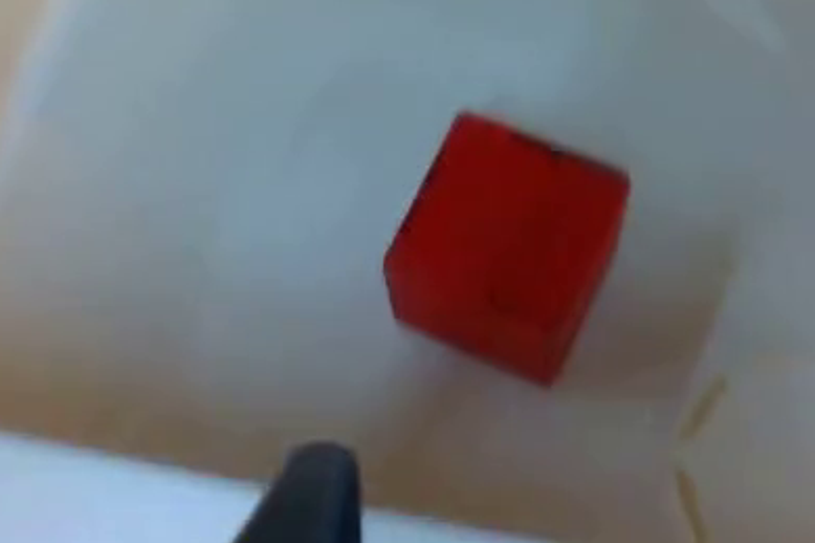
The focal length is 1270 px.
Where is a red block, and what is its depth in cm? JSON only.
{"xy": [505, 246], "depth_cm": 32.3}
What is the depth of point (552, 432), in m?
0.352
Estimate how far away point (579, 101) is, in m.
0.398
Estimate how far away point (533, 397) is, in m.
0.356
